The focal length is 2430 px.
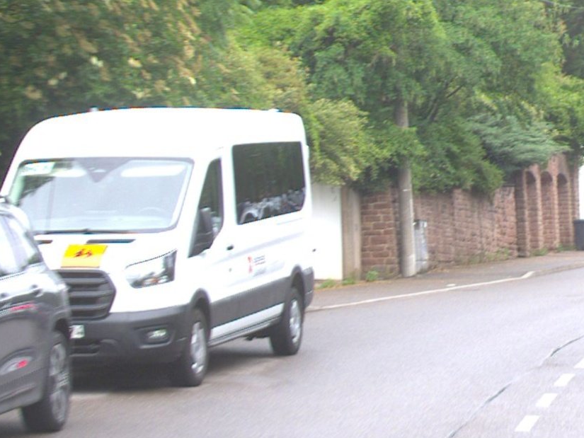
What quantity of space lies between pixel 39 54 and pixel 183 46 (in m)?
2.07

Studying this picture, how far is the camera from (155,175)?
21.7 m

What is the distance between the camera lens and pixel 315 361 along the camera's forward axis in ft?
78.3

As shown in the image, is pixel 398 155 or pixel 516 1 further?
pixel 516 1

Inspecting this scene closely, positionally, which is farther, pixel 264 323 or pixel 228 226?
pixel 264 323

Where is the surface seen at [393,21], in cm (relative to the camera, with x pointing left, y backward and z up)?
(-203, -4843, 391)

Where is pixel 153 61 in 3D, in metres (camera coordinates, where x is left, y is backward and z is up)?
(1.64, -28.85, 1.85)

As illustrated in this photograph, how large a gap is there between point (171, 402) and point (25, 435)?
2.79m

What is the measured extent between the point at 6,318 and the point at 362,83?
109 feet

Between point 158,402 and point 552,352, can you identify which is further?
point 552,352

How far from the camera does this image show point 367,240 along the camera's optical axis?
49.5m

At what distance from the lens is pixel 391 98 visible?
49392 millimetres

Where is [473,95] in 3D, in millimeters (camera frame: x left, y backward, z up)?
(-3983, -52956, 2696)

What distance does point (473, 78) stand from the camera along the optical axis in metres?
52.3

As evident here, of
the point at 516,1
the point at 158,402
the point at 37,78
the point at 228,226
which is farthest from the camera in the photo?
the point at 516,1

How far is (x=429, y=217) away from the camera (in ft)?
163

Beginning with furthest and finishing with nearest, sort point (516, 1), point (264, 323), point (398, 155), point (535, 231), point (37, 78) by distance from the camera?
point (535, 231)
point (516, 1)
point (398, 155)
point (37, 78)
point (264, 323)

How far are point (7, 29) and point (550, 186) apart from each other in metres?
38.7

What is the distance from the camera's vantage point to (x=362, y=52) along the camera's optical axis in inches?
1896

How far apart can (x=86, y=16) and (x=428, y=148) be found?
68.2ft

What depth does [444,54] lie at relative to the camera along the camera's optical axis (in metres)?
49.7

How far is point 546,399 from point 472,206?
35.3 metres

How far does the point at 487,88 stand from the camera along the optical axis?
201 ft
